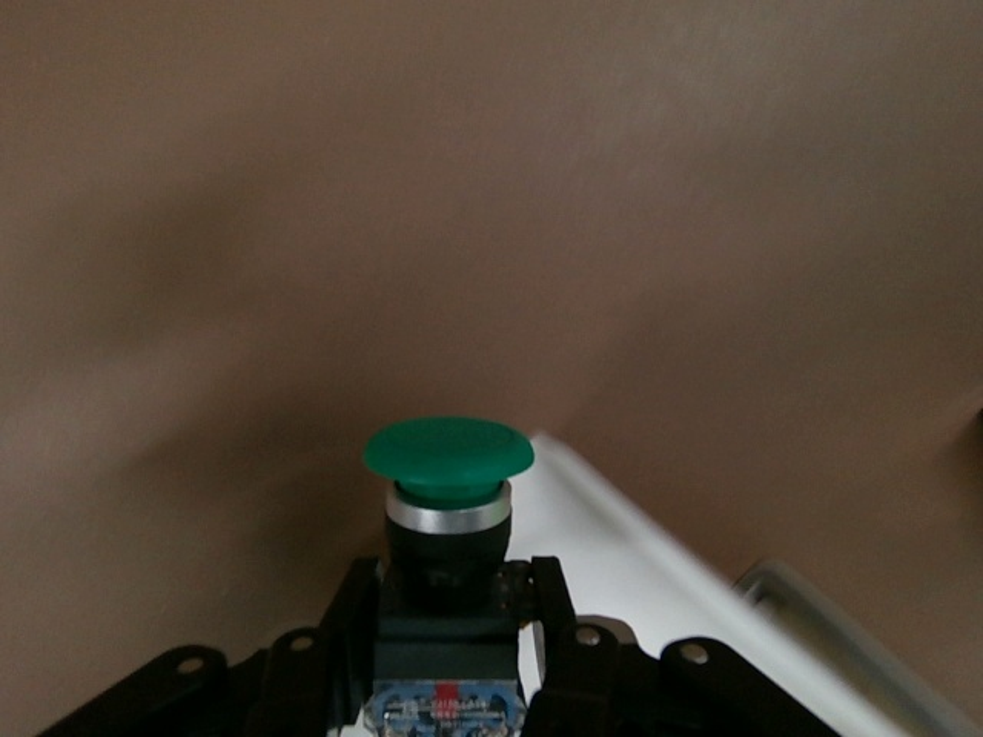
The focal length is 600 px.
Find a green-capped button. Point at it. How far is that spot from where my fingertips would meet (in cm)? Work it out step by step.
Where the fingertips would meet: pixel (455, 587), depth ≈ 16.4 cm
Green-capped button: pixel (447, 455), depth ≈ 12.8 cm
Ahead = object depth - fingertip depth = 12.8 - 16.4 = -3.6 cm
Right of the fingertips ≈ 0.1 cm
Down from the fingertips ≈ -4.2 cm
Total distance = √(ahead² + right² + down²) = √((-3.6)² + 0.1² + (-4.2)²) = 5.5 cm
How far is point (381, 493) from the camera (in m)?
0.308
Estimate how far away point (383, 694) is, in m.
0.125
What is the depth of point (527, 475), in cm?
30.9
